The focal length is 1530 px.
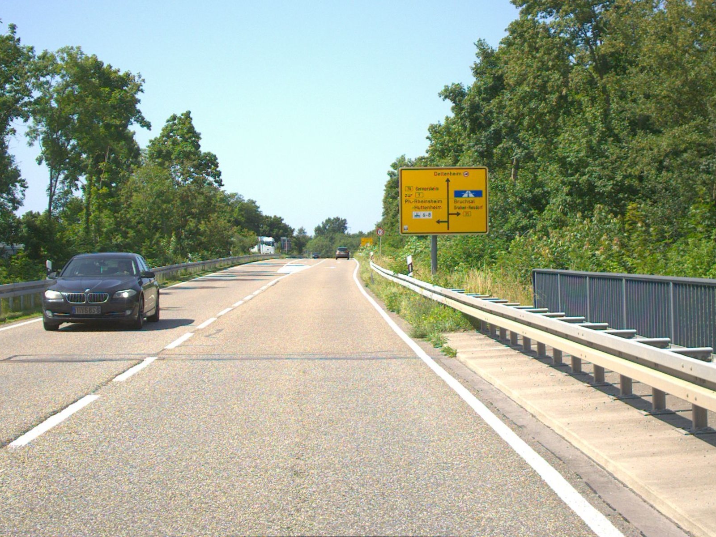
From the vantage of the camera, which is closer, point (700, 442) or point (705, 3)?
point (700, 442)

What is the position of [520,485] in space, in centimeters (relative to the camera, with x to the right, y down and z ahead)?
(100, 132, 942)

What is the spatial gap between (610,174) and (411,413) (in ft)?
87.2

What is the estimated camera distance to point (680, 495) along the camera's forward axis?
28.6ft

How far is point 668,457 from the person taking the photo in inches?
394

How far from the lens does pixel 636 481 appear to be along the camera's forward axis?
31.6 feet

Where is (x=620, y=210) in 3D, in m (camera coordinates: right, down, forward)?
(6.83, -1.50, 39.95)

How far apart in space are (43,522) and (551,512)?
2789 millimetres

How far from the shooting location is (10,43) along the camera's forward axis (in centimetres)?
6155

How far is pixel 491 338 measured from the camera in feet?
76.8

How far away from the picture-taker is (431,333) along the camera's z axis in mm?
26088

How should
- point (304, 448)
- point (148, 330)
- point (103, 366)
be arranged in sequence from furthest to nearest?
point (148, 330)
point (103, 366)
point (304, 448)

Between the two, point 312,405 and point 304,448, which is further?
point 312,405

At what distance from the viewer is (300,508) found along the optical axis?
870 cm

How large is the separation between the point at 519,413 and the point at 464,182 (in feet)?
144

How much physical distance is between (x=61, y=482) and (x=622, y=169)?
30374 mm

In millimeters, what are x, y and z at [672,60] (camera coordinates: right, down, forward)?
(7293, -4779, 35593)

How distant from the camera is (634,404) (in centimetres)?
1322

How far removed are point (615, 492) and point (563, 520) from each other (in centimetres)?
111

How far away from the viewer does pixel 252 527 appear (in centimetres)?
802

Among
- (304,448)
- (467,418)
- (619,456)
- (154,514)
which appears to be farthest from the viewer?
(467,418)

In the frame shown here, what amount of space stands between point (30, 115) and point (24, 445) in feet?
206
